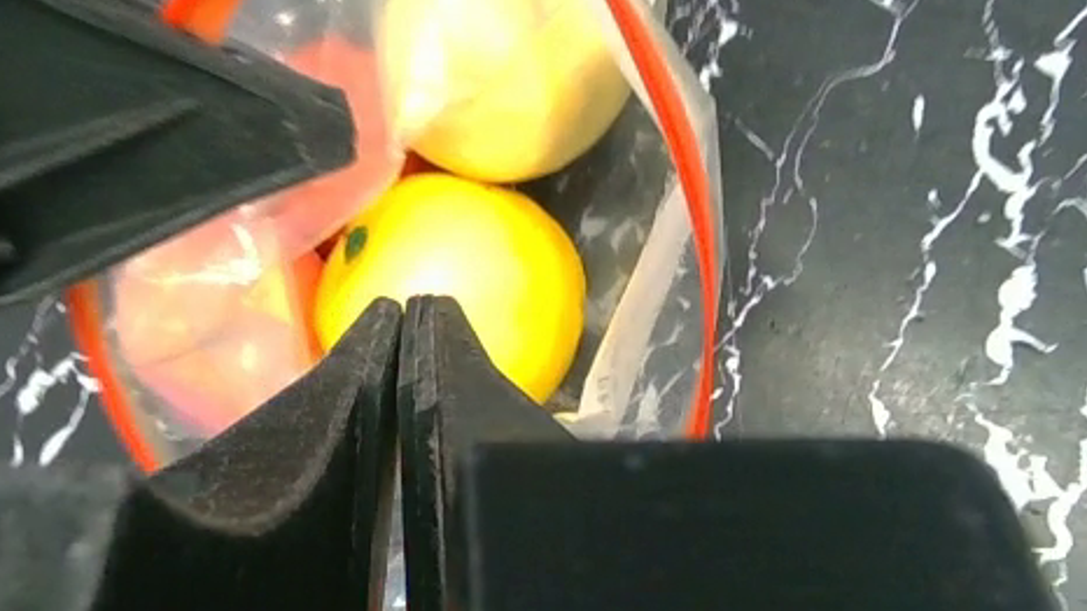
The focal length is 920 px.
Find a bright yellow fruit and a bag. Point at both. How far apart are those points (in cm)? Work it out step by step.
Bright yellow fruit: at (456, 236), depth ≈ 25.4 cm
Bag: at (635, 176), depth ≈ 31.5 cm
Offset across the image ≈ 6.5 cm
Depth offset = 31.5 - 25.4 = 6.1 cm
Straight-line distance = √(offset across the image² + depth offset²) = √(6.5² + 6.1²) = 8.9 cm
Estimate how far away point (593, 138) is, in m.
0.263
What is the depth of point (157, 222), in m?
0.185
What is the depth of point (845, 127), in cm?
29.1
